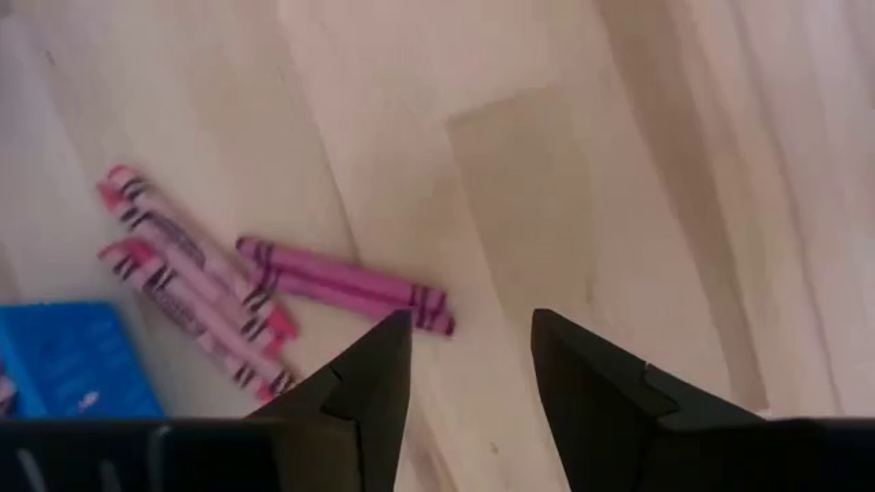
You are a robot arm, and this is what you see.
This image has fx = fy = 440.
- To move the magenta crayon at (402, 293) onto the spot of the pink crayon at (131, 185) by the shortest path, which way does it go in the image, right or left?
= left
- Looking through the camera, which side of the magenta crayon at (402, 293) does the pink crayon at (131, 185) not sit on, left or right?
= right
